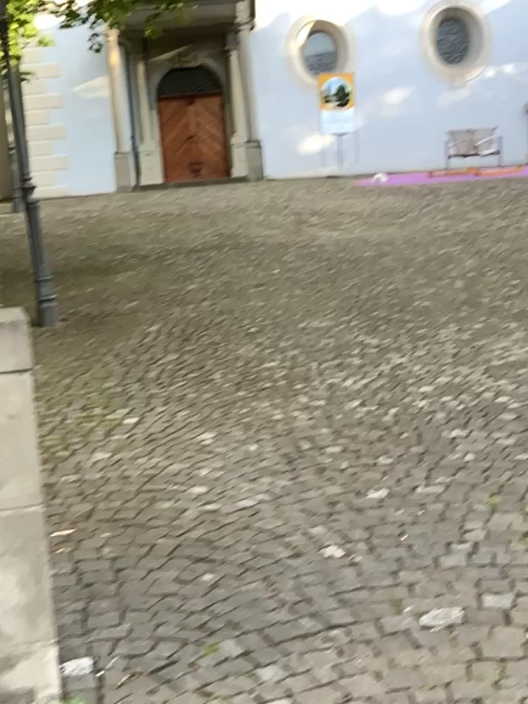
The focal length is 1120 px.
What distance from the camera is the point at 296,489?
162 inches

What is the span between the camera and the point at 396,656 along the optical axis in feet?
8.95

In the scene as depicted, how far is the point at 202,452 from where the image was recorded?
4696mm

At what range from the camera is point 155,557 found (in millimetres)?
3561

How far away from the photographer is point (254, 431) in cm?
494

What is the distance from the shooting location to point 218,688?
2647 mm

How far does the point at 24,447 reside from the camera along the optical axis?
255 cm

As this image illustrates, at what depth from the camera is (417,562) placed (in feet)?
10.9
